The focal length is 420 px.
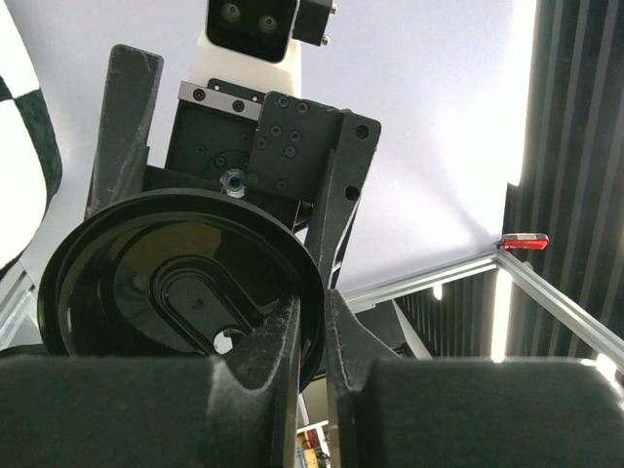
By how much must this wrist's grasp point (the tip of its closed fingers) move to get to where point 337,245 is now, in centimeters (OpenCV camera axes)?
(1.0, -1.5, 3.4)

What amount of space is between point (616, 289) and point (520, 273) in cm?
183.5

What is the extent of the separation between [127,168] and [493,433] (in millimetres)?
173

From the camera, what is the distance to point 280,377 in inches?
2.70

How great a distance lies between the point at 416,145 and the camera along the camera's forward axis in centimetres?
77.3

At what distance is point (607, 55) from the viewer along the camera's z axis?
197.2cm

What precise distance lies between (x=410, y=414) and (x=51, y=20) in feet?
2.408

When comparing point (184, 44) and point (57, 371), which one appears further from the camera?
point (184, 44)

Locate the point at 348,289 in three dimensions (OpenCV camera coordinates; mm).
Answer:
(79, 118, 900)

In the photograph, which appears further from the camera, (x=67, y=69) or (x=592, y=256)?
(x=592, y=256)

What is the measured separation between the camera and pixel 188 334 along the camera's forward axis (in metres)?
0.148

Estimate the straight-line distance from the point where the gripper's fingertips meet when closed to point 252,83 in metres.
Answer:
0.131

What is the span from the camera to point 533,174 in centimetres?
262.0

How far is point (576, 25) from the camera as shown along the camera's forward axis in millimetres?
2091

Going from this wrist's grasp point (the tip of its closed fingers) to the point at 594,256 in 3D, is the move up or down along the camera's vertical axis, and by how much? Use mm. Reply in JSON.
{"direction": "down", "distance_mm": 110}

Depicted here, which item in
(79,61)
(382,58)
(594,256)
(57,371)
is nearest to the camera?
(57,371)

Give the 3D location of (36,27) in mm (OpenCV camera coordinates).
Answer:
(-380, -285, 584)

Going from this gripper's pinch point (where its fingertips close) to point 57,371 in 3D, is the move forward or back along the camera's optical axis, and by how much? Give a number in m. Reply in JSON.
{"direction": "back", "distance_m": 0.115}

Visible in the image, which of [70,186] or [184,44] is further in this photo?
[70,186]

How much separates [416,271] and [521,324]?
8.823 ft

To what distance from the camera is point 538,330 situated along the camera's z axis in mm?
2962

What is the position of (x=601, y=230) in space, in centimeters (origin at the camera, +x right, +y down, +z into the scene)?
(158.7, -1.9, 224.8)

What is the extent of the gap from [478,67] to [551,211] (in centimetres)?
219.3

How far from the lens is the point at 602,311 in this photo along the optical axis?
2363 millimetres

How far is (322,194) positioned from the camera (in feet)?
0.657

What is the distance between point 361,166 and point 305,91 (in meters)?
0.521

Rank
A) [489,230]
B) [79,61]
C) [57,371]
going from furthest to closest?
1. [489,230]
2. [79,61]
3. [57,371]
